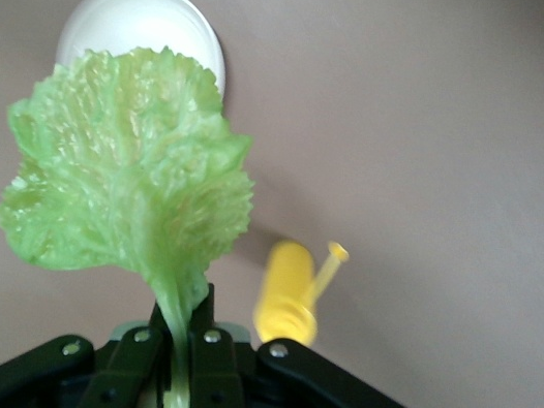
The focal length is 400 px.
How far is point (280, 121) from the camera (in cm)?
44.1
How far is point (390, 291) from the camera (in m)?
0.436
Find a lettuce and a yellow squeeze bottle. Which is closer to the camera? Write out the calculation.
Lettuce: at (131, 181), depth ≈ 13.8 cm
Yellow squeeze bottle: at (285, 312), depth ≈ 31.3 cm
Depths: 13.8 < 31.3
Closer to the camera: lettuce
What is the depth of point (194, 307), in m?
0.137
